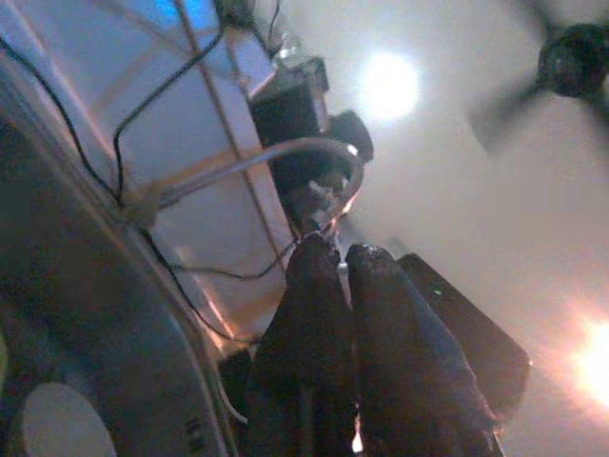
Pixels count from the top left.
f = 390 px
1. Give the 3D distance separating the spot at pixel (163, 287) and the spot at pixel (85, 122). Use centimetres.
The distance is about 27.1 centimetres.
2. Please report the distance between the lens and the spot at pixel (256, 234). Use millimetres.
719 millimetres, roughly.
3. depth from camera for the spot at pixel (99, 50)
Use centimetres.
About 46.3 centimetres.
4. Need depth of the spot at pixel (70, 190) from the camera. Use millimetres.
Looks like 462 millimetres.
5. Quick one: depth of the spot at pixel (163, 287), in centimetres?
I'd say 62.2 centimetres.
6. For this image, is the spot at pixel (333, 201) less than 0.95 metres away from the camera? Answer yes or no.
yes
